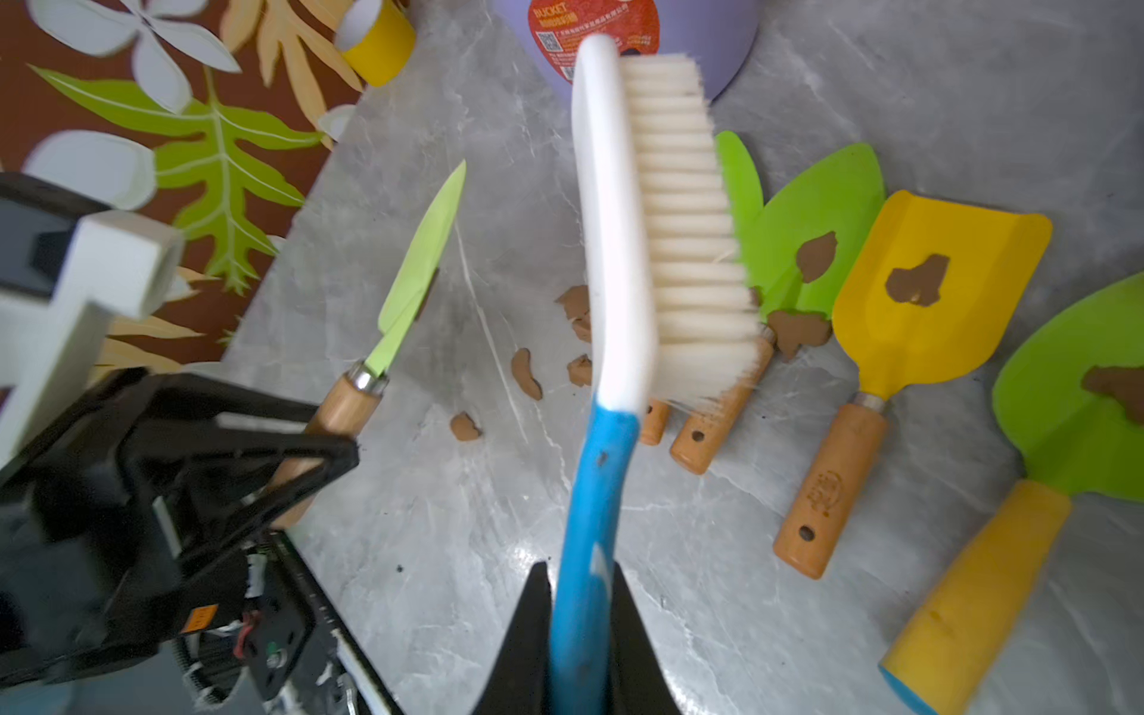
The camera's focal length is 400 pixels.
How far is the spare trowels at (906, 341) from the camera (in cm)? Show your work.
True size ≈ 18.9 cm
Opposite edges: (795, 566), (974, 207)
Size in the image = sqrt((974 - 795)^2 + (566 - 207)^2) = 401 px
Distance from the camera = focal length * true size / size in the image = 400 * 18.9 / 401 = 18.9 cm
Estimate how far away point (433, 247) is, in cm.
19.0
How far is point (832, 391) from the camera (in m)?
0.223
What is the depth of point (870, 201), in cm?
22.7
